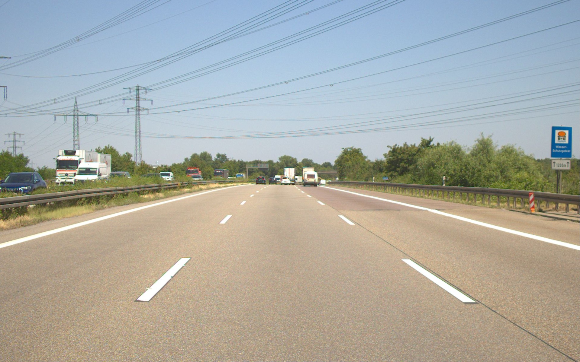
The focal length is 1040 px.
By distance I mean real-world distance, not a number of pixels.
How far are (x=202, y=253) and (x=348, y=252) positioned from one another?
270 centimetres

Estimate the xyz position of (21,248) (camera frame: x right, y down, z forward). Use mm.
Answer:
(-4985, 1329, 19347)

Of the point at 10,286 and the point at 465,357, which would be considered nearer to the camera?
the point at 465,357

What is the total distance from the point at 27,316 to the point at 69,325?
78 centimetres

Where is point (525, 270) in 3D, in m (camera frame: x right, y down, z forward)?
(3.66, 1.42, 15.95)

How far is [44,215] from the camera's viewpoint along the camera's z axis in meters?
31.2

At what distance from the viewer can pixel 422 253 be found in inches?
765

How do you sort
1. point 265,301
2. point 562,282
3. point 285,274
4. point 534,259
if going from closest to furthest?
point 265,301, point 562,282, point 285,274, point 534,259

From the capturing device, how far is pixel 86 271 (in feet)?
49.9

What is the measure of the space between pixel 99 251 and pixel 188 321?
9.05 metres

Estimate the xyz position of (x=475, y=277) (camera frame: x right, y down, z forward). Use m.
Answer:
(2.69, 1.43, 14.86)

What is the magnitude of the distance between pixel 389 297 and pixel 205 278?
10.2 ft

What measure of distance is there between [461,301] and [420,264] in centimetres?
474

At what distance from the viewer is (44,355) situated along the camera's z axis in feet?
27.4

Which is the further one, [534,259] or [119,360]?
[534,259]

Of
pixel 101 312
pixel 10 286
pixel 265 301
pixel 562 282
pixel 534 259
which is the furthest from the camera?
pixel 534 259

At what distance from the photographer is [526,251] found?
1969cm

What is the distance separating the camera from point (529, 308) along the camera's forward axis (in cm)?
1155

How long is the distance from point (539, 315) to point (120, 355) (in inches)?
187

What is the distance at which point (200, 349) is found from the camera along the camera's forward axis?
8.72 metres

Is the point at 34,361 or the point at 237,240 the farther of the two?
the point at 237,240

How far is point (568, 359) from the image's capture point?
27.6 ft

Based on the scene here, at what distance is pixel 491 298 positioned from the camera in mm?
12480
